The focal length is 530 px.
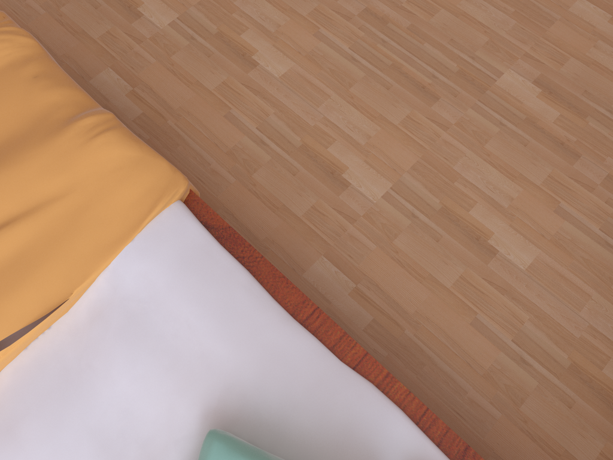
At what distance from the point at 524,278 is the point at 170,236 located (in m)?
0.81

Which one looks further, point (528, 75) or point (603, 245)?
point (528, 75)

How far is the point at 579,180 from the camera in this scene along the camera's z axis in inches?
52.7

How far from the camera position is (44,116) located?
1.03m

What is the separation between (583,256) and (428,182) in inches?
15.8

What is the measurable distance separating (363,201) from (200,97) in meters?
0.53

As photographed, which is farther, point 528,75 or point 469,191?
point 528,75

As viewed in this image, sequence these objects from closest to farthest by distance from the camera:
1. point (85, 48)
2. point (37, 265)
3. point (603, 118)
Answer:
1. point (37, 265)
2. point (603, 118)
3. point (85, 48)

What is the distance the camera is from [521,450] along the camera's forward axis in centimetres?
109

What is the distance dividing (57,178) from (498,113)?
109 centimetres

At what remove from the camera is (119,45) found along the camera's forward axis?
59.5 inches

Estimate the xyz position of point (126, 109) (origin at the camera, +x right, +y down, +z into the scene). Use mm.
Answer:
(-484, -324, 1425)

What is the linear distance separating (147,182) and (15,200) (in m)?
0.23

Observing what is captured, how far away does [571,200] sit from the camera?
132 centimetres

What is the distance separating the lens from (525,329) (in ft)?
3.90

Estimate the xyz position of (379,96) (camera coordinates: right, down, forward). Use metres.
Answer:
(0.20, -0.36, 1.44)

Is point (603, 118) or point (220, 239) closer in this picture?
point (220, 239)

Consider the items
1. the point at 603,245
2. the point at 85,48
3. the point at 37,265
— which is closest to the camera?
the point at 37,265

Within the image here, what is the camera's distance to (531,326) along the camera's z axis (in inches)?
46.9

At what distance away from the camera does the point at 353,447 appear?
2.62 feet

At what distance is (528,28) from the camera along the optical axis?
1.53 meters

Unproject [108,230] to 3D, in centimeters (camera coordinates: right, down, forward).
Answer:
(-35, 0, 93)

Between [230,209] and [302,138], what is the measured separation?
0.89 feet
